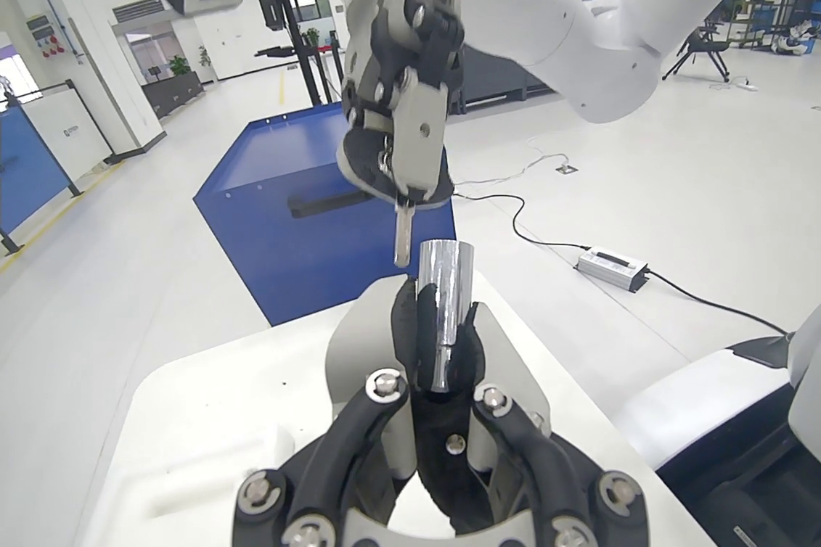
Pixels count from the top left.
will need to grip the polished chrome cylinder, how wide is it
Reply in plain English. The width across the polished chrome cylinder works out to 1.5 centimeters.
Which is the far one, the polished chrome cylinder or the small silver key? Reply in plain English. In this photo, of the polished chrome cylinder and the small silver key, the more distant one is the small silver key.
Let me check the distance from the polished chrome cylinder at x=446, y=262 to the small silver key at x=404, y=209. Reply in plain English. The estimated distance from the small silver key at x=404, y=209 to the polished chrome cylinder at x=446, y=262 is 6.2 centimeters.
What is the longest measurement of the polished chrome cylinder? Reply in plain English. The longest measurement of the polished chrome cylinder is around 4.9 centimeters.
